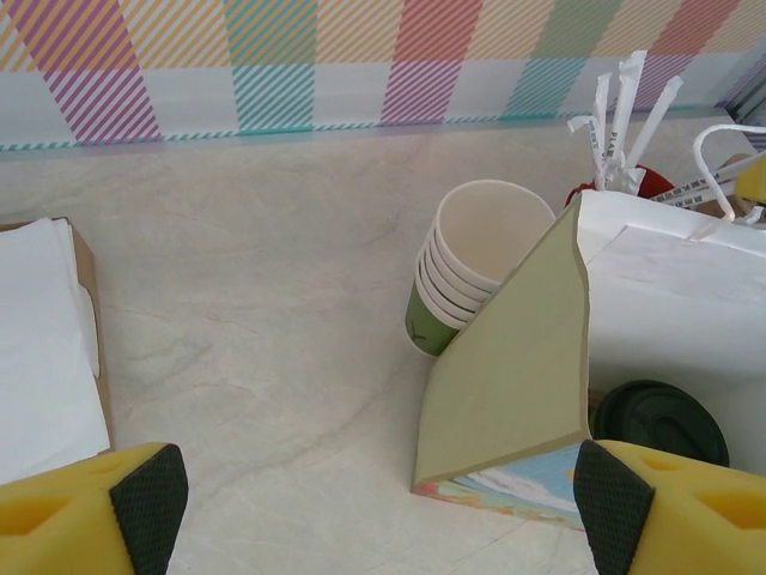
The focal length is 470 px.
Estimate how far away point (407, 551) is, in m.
0.370
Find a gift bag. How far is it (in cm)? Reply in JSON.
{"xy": [509, 359], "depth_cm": 24.1}
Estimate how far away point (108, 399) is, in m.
0.375
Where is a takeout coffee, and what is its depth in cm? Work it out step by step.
Pixel: (656, 419)
Edges: (599, 404), (719, 429)
Apparent size = sqrt((719 - 599)**2 + (429 - 404)**2) = 123 px
Physical size ~ 8.0 cm
Distance from the camera = focal length * physical size / apparent size = 470 * 8.0 / 123 = 30.6 cm
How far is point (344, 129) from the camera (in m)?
0.588
